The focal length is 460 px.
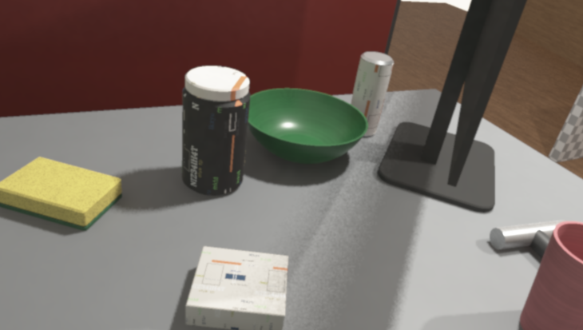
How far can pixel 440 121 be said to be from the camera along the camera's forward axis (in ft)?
2.206

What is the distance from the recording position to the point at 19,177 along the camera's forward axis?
52.0 cm

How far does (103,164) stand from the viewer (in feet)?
2.003

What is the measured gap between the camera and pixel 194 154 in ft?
1.802

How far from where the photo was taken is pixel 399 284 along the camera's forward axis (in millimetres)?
491

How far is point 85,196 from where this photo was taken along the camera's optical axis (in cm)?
50.6

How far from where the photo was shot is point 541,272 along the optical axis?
0.428m

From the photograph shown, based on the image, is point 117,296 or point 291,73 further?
point 291,73

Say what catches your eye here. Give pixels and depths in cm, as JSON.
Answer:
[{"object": "sponge", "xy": [59, 192], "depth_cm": 50.6}, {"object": "bowl", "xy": [305, 125], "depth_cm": 75.8}, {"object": "monitor", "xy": [481, 161], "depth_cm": 73.7}, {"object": "jar", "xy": [214, 129], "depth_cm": 52.7}]

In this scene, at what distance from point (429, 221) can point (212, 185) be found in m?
0.283

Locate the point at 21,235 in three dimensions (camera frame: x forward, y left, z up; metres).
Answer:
(0.483, 0.279, -0.073)

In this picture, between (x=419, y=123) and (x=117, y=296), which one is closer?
(x=117, y=296)

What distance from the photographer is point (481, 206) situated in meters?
0.623

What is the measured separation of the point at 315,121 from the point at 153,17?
0.406m

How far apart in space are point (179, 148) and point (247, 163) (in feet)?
0.335

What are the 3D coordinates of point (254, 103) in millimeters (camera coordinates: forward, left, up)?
(717, 58, 96)

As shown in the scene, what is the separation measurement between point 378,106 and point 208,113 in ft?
1.095

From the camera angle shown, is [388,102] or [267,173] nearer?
[267,173]
